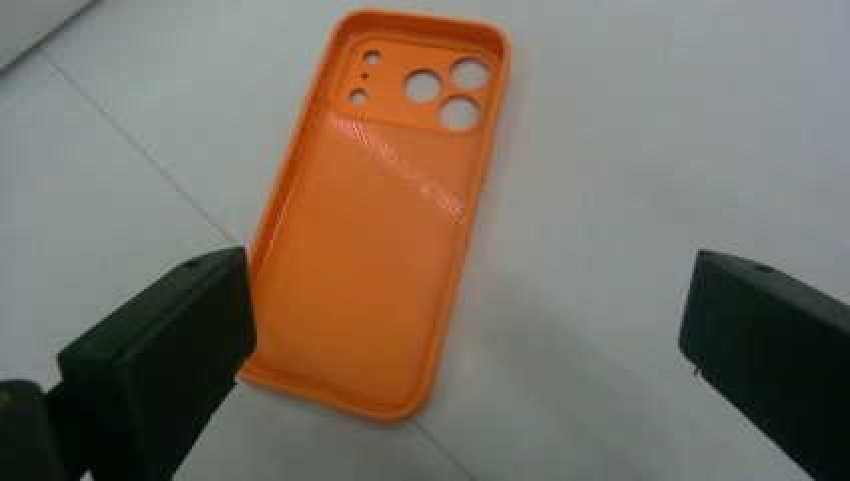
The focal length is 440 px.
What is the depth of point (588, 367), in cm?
14.3
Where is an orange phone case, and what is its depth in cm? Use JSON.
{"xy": [381, 241], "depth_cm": 16.3}
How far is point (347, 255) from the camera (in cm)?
16.2
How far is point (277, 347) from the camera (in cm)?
15.5
